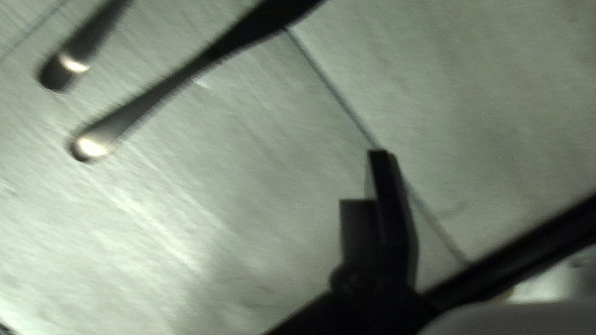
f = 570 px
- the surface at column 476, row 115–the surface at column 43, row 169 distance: 28.2 centimeters
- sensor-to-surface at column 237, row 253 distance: 40.7 centimeters
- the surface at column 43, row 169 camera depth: 38.1 centimeters
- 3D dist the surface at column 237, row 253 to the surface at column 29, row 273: 15.2 centimeters
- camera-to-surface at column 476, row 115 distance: 35.6 centimeters
